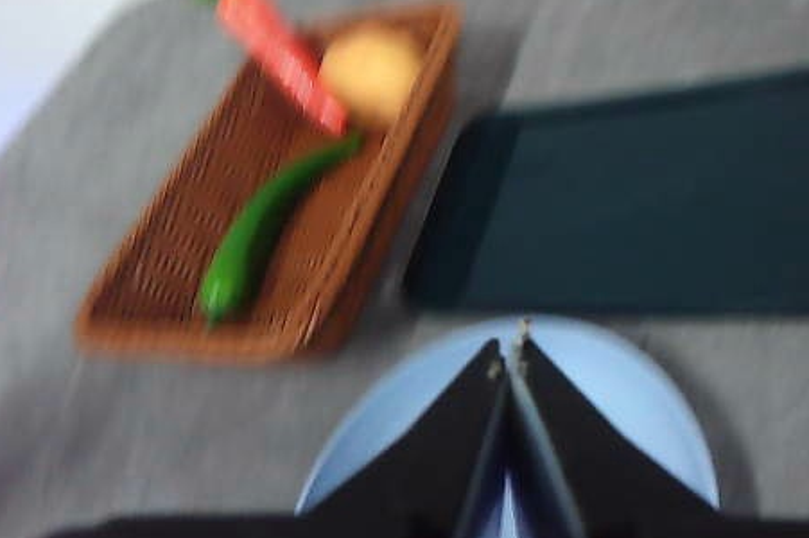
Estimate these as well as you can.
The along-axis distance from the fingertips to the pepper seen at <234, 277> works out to 32.7 centimeters.
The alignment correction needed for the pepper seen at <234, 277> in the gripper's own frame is 16.6 centimeters left and 14.7 centimeters down.
